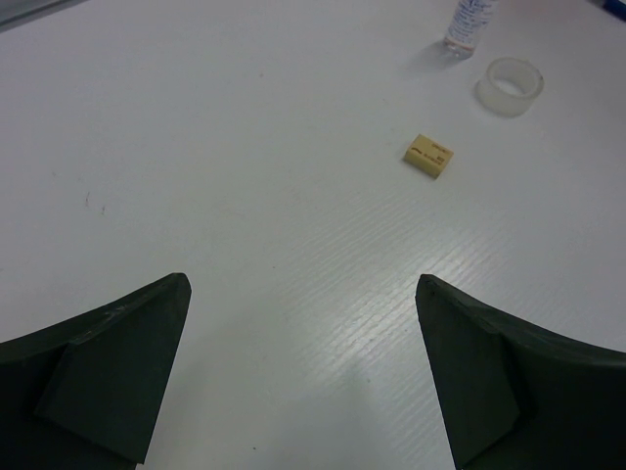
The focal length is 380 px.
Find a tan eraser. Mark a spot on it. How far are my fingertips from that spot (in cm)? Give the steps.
Where the fingertips would meet: pixel (300, 282), depth ≈ 14.9 cm
Tan eraser: pixel (429, 158), depth ≈ 29.8 cm
Forward = object depth − fingertip depth = 29.8 − 14.9 = 14.9 cm
Right of the fingertips ≈ 9.5 cm
Down from the fingertips ≈ -8.0 cm
Distance = √(forward² + right² + down²) = √(14.9² + 9.5² + (-8.0)²) = 19.4 cm
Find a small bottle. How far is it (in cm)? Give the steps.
Location: (469, 24)
Opposite edges: (452, 17), (483, 31)
Apparent size = √((483 − 452)² + (31 − 17)²) = 34 px
True size ≈ 3.0 cm
Distance = focal length × true size / apparent size = 380 × 3.0 / 34 = 33.5 cm
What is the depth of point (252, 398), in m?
0.23
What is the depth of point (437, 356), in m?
0.12
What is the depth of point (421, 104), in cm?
33.4
